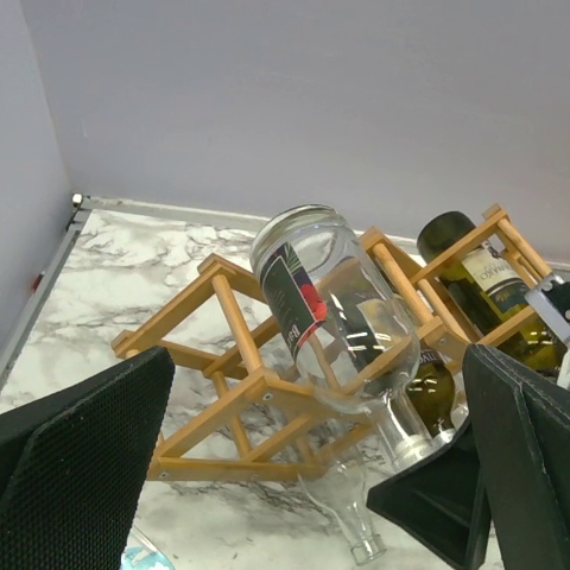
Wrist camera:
The forward offset of the bottle at column 333, row 303 from the gripper's fingertips along the tool axis is 15.2 cm.
The lateral shift required before the jaws line up with the bottle at column 333, row 303 is 0.2 cm right.
The left/right gap between the gripper fingers and the rack at column 238, row 321 measures 7.0 cm left.
The rack at column 238, row 321 appears at a camera distance of 38.9 cm.
